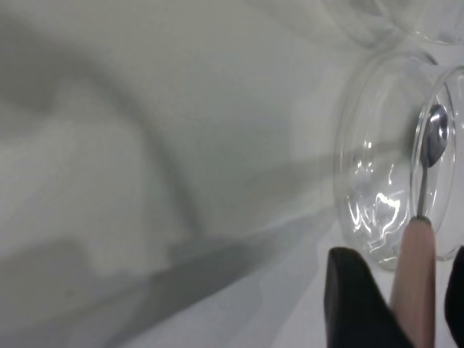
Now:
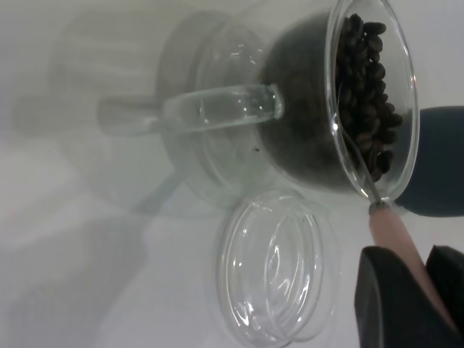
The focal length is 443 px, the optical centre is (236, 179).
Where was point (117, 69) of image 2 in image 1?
out of view
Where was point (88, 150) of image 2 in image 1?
out of view
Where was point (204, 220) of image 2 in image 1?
[327, 54]
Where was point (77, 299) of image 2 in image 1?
[171, 122]
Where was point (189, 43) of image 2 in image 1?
out of view
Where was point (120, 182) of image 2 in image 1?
out of view
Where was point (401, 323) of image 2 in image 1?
on the gripper
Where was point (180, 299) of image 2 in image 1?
[294, 158]
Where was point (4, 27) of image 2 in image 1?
out of view
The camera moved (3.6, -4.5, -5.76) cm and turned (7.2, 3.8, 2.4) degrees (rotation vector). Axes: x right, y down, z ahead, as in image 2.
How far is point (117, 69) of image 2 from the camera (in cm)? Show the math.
In image 1: out of view, so can't triangulate
Estimated depth ≈ 18.5 cm
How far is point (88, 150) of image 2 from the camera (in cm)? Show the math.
In image 1: out of view, so can't triangulate
Estimated depth ≈ 17.4 cm
